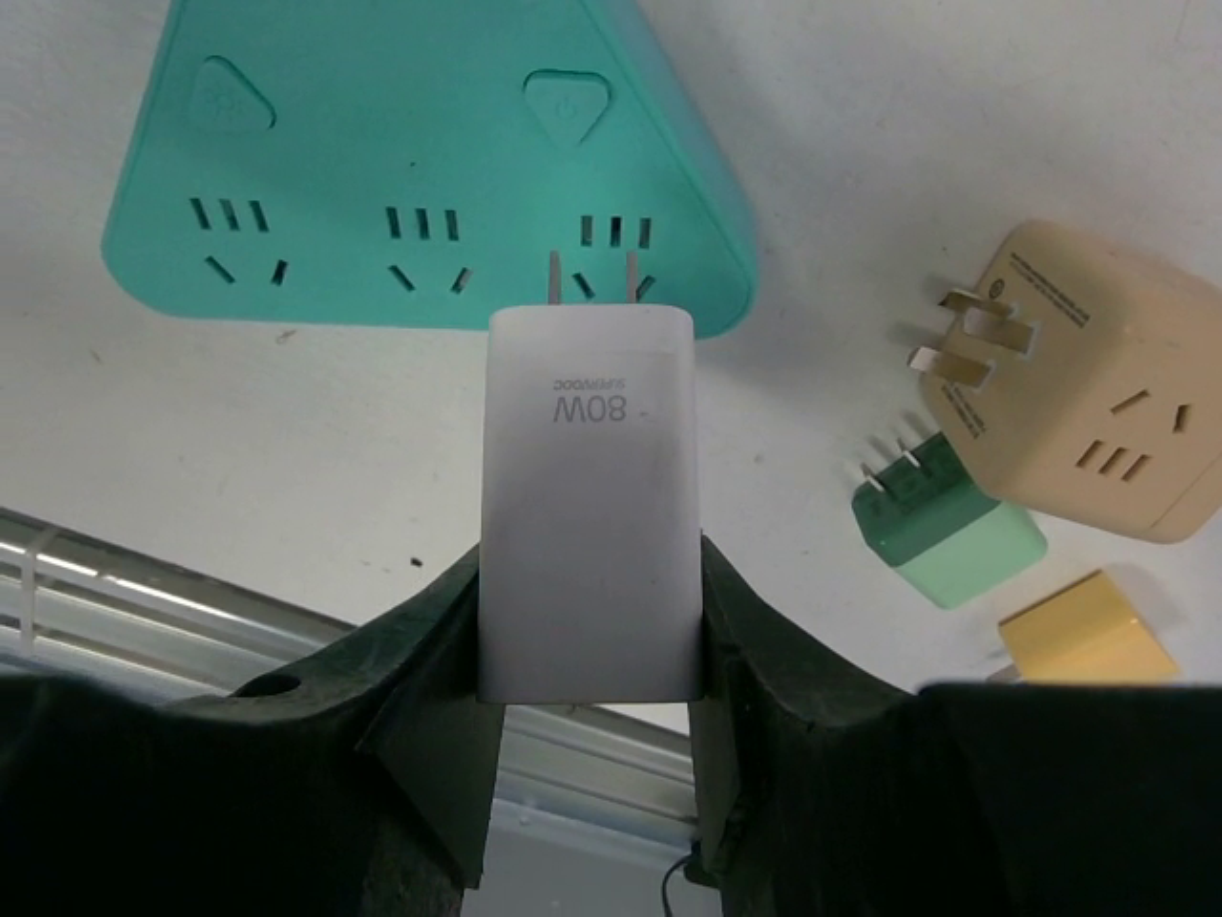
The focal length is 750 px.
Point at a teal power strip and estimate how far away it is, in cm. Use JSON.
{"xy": [346, 163], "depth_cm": 15.1}
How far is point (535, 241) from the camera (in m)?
0.164
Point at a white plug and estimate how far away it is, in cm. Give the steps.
Pixel: (592, 495)
Opposite edges: (590, 306), (590, 702)
Size in pixels = 702 − 306 = 396 px
True size ≈ 5.5 cm
Depth = focal length × true size / size in pixels = 750 × 5.5 / 396 = 10.4 cm
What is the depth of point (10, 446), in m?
0.238
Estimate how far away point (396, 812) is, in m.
0.073
